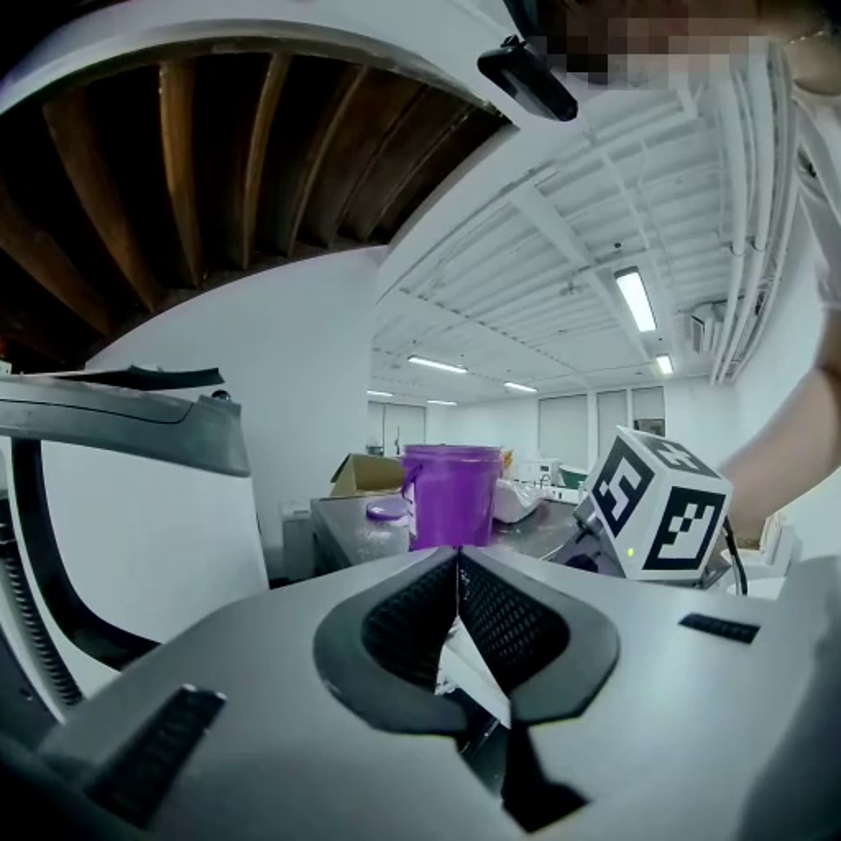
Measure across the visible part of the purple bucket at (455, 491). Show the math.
Actual size: about 11.8 cm
Opposite edges: (414, 496), (493, 496)
Apparent size = 493 - 414 = 79 px
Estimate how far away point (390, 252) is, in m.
1.635
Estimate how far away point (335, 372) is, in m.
1.596
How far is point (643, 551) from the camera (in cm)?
10.3
